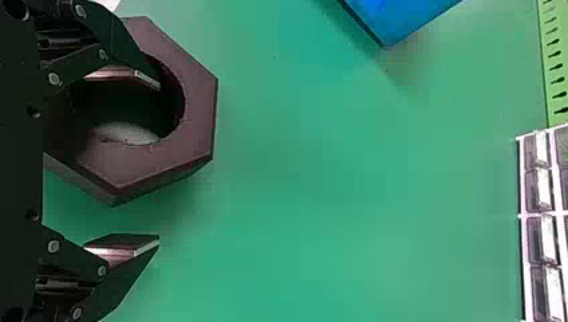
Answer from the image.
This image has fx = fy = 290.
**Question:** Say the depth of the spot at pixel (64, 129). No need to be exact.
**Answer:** I'd estimate 12 cm.

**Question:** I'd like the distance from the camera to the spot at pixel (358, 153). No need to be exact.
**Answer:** Roughly 29 cm from the viewpoint.

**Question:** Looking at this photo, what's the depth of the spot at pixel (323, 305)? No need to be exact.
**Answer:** Somewhere near 23 cm.

